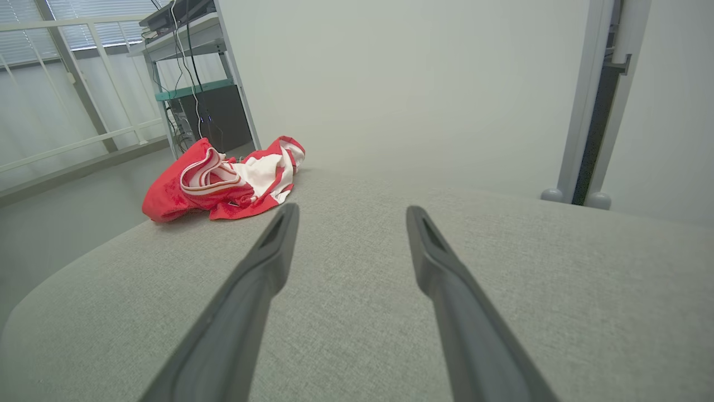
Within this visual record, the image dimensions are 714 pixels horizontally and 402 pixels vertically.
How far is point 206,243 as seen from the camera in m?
0.347

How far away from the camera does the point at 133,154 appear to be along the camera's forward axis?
8.266 feet

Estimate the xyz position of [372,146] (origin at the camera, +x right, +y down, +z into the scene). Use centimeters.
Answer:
(4.2, -21.9, 79.9)

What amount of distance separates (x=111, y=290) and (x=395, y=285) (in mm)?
323

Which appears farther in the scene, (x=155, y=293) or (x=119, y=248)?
(x=119, y=248)

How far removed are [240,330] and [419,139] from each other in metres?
0.712

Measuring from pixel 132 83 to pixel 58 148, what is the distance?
872 millimetres

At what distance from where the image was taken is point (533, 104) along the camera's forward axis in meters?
0.538

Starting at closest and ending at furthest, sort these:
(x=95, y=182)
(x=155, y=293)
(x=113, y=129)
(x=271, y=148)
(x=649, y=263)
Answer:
1. (x=649, y=263)
2. (x=155, y=293)
3. (x=271, y=148)
4. (x=95, y=182)
5. (x=113, y=129)

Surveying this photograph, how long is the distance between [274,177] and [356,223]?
0.192 m

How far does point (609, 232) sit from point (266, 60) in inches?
38.13

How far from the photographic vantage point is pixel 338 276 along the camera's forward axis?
25.5cm

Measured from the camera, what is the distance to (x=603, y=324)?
17.7 centimetres

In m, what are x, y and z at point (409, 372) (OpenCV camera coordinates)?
(0.033, 0.097, 0.172)

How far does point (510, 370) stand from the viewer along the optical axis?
5.6 cm

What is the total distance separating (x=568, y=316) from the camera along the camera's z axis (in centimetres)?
18.6

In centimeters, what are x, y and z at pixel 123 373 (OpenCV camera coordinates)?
(-19.1, 12.5, 21.3)

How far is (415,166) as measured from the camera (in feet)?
2.463

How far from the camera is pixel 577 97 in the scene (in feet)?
1.628

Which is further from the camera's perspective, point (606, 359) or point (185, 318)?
point (185, 318)

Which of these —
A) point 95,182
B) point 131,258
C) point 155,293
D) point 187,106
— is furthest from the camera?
point 95,182

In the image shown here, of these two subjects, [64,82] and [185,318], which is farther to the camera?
[64,82]

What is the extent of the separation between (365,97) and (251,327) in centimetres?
76.4
